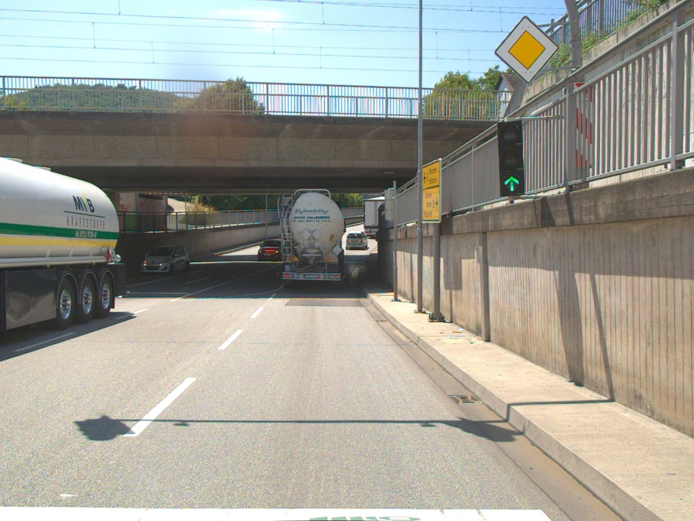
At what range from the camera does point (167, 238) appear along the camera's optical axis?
1855 inches

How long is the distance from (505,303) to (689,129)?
18.2ft

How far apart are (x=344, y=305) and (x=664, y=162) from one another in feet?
53.9

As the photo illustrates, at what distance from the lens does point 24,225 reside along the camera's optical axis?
1233 cm

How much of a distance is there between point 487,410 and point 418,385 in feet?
5.14

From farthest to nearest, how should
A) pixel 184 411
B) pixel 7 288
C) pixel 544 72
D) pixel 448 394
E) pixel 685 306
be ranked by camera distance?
pixel 7 288, pixel 544 72, pixel 448 394, pixel 184 411, pixel 685 306

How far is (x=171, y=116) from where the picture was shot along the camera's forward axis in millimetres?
26239

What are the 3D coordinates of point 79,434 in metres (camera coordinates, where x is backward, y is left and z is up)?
(-6.22, 2.40, -1.48)

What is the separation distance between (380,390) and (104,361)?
4.58 metres

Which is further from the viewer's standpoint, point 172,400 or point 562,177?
point 562,177

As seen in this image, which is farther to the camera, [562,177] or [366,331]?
[366,331]

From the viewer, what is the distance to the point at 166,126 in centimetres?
2665

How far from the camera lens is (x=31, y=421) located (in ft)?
21.8

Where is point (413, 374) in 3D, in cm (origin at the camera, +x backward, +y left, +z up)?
(-969, -92, -150)

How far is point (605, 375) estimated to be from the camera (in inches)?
291

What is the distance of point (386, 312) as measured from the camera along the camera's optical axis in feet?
61.8

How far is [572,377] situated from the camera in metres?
8.33

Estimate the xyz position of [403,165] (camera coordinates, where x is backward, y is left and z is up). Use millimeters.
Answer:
(-31046, -2506, 4000)

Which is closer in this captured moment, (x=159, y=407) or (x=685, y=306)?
(x=685, y=306)

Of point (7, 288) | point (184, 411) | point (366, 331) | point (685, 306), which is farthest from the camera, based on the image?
point (366, 331)

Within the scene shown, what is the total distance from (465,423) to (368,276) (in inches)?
1129

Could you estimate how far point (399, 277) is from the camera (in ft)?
79.8

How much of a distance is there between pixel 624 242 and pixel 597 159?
1886 millimetres
